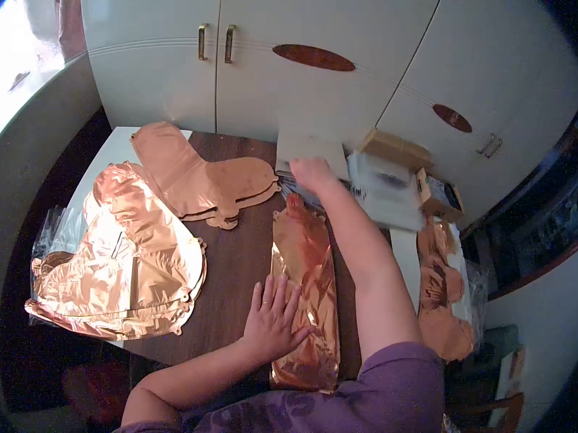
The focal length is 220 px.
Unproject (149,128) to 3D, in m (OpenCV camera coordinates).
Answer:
(-0.400, -0.255, 0.511)

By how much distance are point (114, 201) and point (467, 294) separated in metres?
1.008

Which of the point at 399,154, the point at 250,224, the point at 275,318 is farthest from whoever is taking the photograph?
the point at 399,154

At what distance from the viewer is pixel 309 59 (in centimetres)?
40.5

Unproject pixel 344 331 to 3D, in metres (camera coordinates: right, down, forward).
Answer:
(0.116, 0.235, 0.400)

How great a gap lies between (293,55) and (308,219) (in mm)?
376

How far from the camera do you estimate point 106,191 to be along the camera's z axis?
15.35 inches

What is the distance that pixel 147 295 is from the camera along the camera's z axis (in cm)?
32.4

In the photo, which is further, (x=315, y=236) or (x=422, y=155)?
(x=422, y=155)

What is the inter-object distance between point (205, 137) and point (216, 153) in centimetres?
7.8

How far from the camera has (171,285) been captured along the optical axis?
35.0 cm

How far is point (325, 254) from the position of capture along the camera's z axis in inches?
18.11

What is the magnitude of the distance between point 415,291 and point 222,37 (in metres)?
0.750

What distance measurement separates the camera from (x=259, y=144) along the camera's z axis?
0.576 metres

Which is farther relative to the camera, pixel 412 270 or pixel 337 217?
pixel 412 270

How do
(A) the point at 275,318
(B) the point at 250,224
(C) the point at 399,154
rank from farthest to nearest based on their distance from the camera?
(C) the point at 399,154 → (B) the point at 250,224 → (A) the point at 275,318

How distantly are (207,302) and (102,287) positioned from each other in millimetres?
217

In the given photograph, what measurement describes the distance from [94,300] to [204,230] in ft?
0.918

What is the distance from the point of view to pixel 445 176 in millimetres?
609

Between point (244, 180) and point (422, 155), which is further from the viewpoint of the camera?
point (422, 155)

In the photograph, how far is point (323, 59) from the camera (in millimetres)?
406

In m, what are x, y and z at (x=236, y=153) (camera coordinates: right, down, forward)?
(-0.133, -0.162, 0.540)

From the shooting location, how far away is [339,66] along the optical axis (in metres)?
0.416
